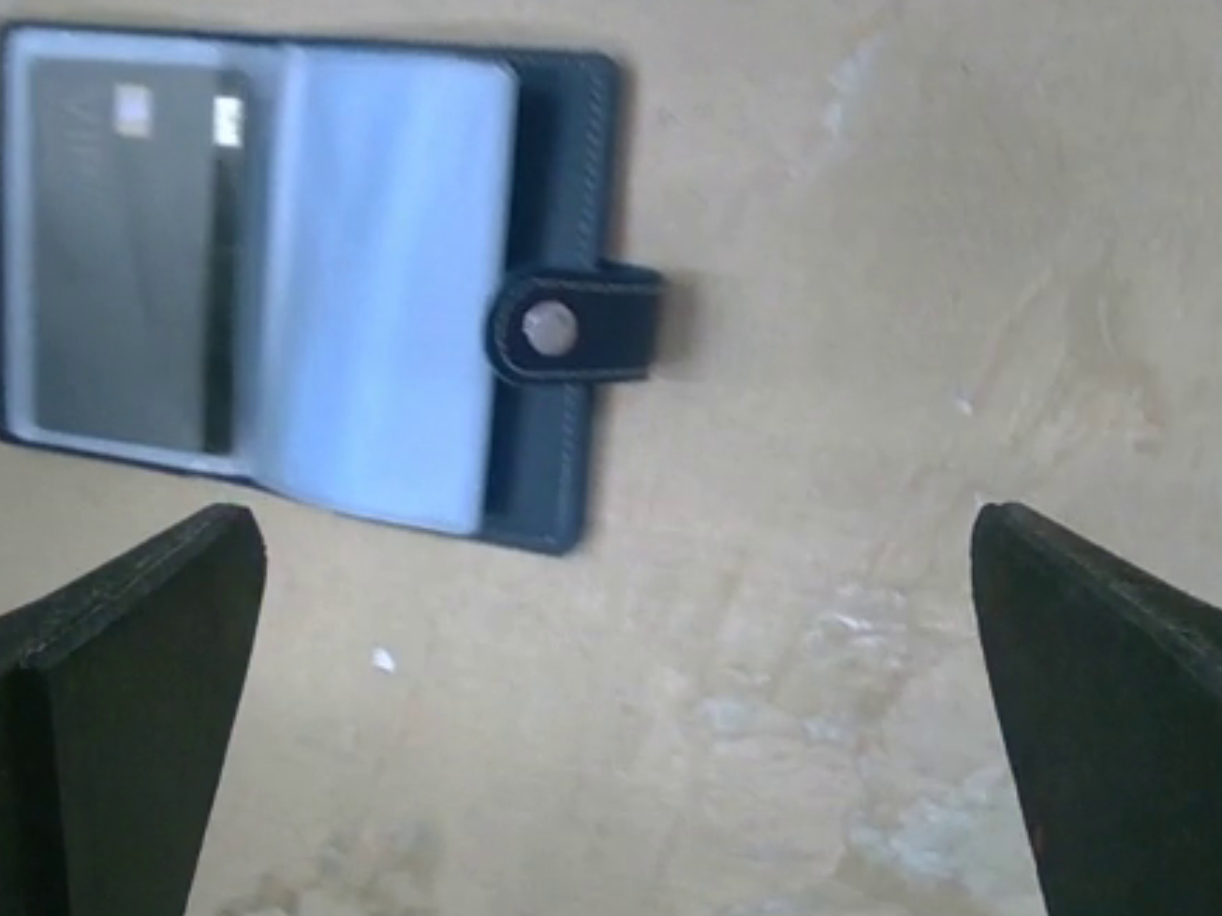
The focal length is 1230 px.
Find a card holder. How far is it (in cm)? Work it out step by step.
Location: (318, 313)
Endpoints: (312, 503), (336, 40)
Size in pixels = sqrt((336 - 312)^2 + (503 - 40)^2) = 464 px
True size ≈ 9.8 cm
Depth = focal length * true size / size in pixels = 1230 * 9.8 / 464 = 26.0 cm
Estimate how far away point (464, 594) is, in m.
0.273
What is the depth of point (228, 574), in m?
0.138
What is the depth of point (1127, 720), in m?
0.105
